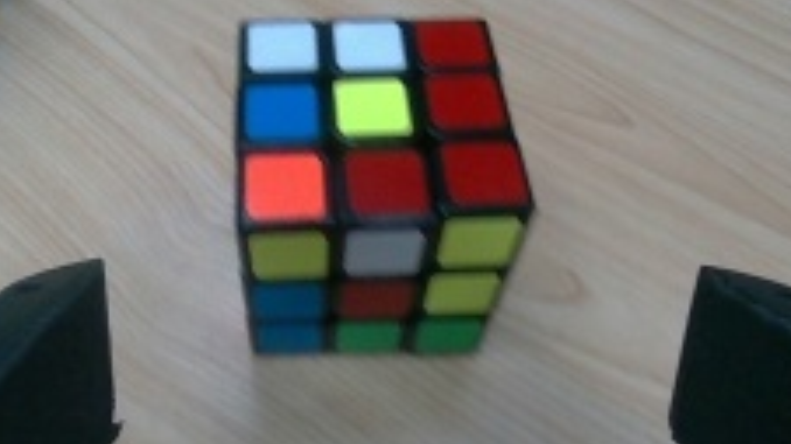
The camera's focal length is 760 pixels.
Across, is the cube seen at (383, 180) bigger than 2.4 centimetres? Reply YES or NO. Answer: YES.
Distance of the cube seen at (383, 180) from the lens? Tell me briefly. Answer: Approximately 14.2 centimetres.
